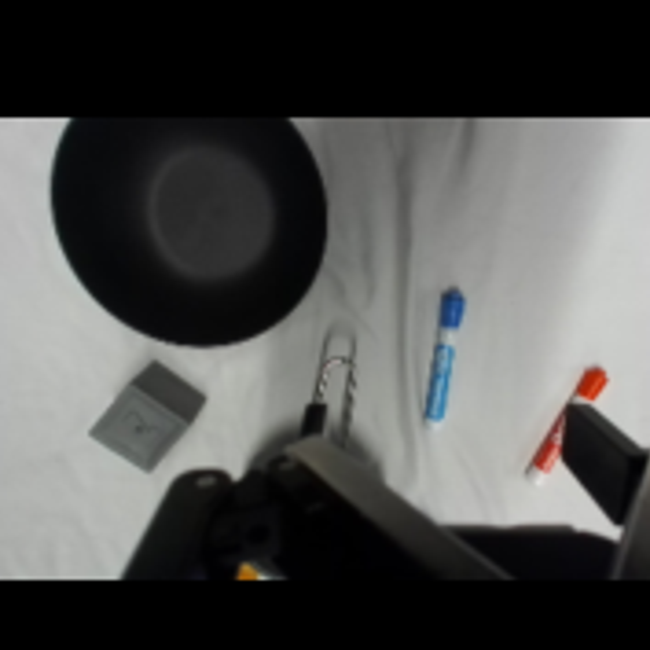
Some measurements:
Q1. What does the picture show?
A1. A robot gripper is above a pale cloth holding a dark bowl, a small grey block, a twisted metal wire object and two markers.

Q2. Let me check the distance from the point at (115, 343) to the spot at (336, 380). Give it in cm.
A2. 18.8 centimetres

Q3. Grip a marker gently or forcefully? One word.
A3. Gently

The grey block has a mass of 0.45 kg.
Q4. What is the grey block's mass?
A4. The grey block's mass is 0.45 kg.

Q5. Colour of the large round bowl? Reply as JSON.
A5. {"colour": "black"}

